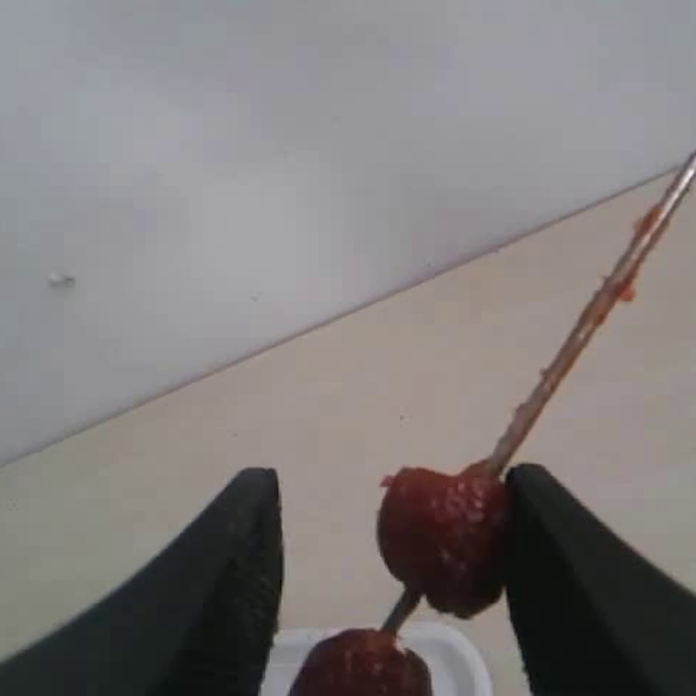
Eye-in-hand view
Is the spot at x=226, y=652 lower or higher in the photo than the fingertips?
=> Lower.
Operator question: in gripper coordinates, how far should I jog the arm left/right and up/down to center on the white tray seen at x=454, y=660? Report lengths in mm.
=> 29 to the right; 168 down
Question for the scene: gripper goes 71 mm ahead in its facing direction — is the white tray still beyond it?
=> Yes.
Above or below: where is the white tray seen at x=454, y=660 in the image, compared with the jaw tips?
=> Below.
